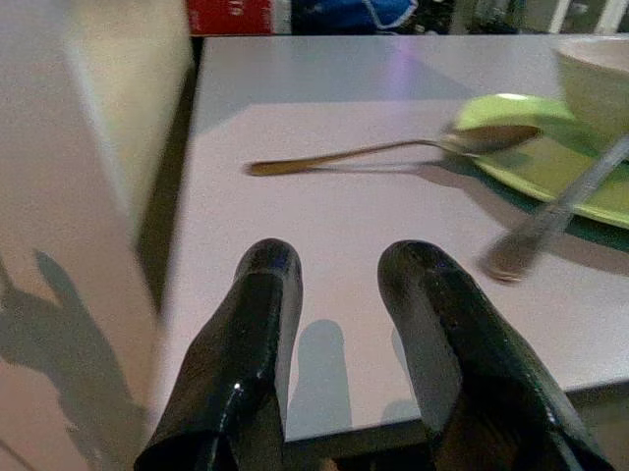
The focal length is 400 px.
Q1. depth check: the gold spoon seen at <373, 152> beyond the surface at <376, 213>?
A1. Yes.

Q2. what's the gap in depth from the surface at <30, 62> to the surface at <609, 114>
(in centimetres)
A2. 5.2

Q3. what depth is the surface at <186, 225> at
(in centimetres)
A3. 20.8

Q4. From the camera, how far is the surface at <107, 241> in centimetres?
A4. 26.2

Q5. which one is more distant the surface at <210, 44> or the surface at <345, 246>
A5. surface at <210, 44>

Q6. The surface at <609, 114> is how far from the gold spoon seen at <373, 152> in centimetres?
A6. 14.7

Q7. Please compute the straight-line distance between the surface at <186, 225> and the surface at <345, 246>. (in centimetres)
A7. 8.3

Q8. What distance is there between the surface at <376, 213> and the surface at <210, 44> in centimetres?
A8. 50.1

